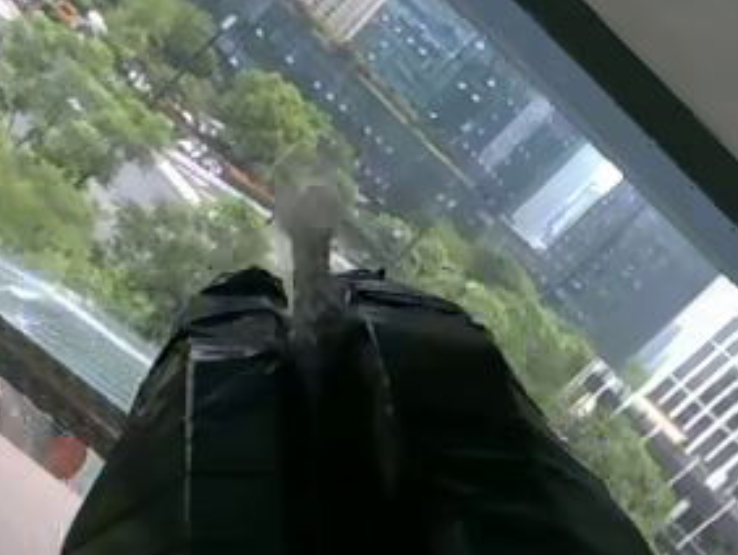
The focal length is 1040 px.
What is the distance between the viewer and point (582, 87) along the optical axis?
0.80 m

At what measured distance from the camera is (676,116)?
0.78m

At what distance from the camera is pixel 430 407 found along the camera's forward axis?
0.07 m

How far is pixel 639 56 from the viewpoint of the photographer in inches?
30.08
